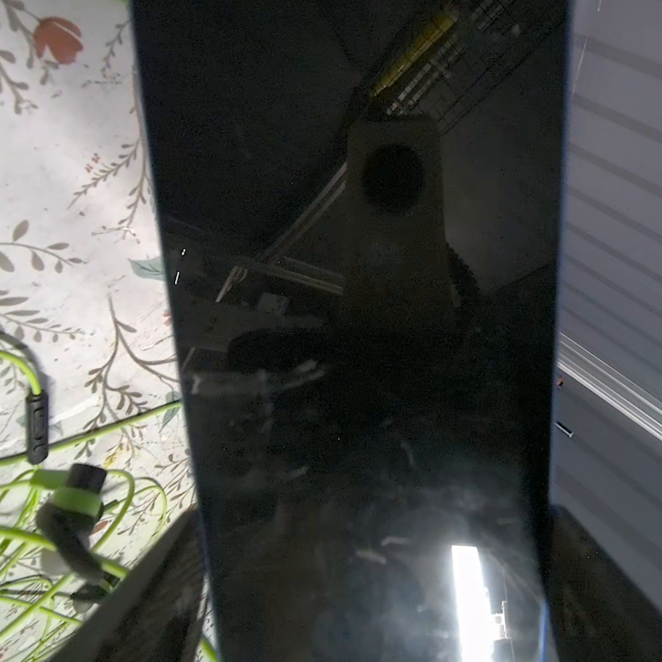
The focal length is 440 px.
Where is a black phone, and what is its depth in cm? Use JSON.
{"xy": [350, 30], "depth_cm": 6.9}
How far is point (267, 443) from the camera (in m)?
0.08
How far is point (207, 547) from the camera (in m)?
0.09
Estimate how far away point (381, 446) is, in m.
0.08
